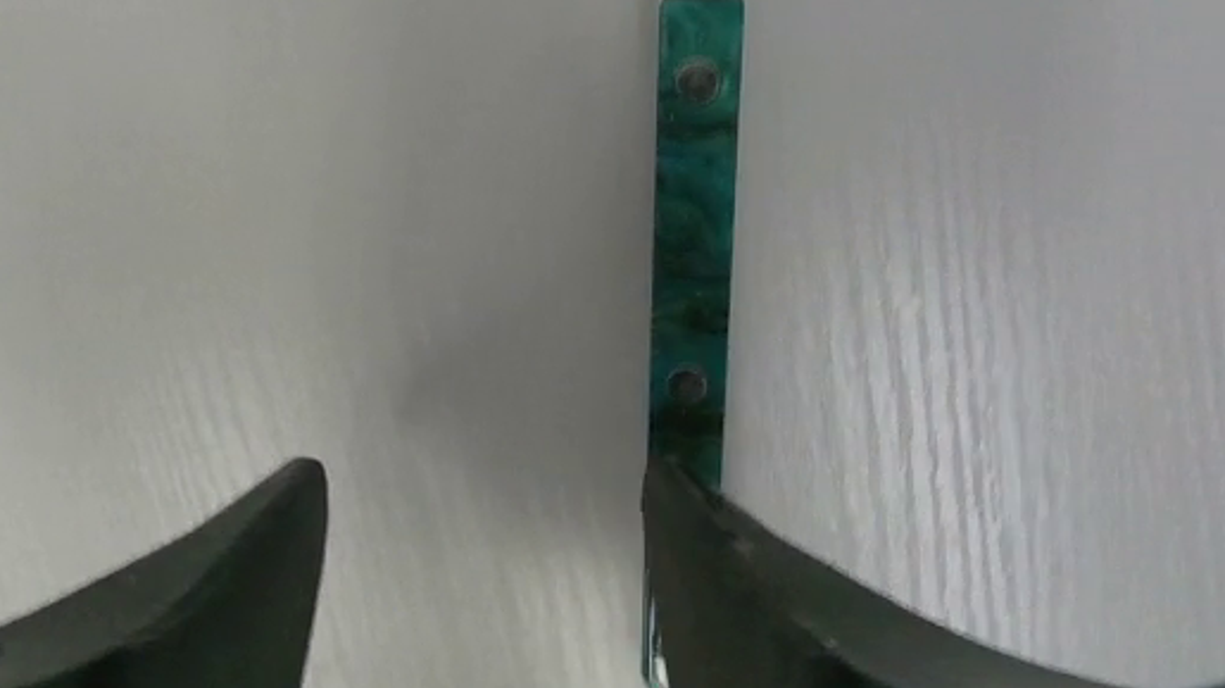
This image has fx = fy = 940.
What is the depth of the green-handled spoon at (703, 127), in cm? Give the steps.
Physical size ~ 1.2 cm
Edges: (658, 126), (737, 129)
Apparent size = sqrt((737 - 658)**2 + (129 - 126)**2) = 79 px
Depth = focal length * physical size / apparent size = 940 * 1.2 / 79 = 14.3 cm
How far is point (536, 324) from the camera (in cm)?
15.8
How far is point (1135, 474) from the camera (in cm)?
14.8
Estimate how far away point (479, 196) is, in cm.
15.5
